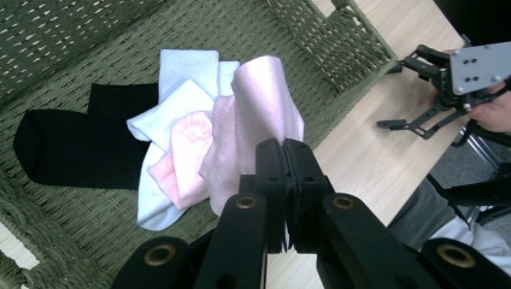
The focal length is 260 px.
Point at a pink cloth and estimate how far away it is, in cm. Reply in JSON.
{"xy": [175, 172], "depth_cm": 27.3}
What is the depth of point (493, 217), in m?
1.30
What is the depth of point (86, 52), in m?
0.30
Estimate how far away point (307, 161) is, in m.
0.09
